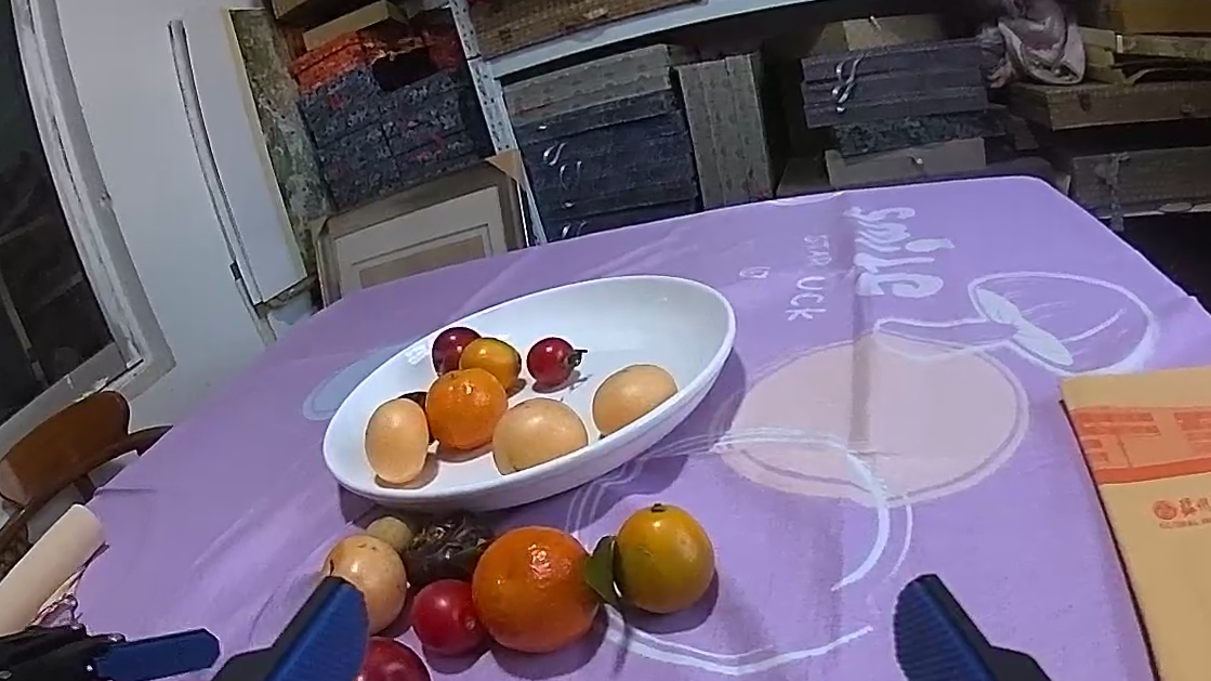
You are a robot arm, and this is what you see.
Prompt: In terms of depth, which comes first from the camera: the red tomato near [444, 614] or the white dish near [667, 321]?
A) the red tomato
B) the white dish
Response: A

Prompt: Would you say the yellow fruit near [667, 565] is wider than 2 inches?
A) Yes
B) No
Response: B

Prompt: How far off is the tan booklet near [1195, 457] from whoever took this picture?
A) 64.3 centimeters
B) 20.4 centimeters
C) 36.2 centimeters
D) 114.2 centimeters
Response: B

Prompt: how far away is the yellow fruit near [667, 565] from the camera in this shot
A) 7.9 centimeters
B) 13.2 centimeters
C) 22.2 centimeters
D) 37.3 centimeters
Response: C

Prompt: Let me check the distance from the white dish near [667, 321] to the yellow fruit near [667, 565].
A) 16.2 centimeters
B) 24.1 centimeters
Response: B

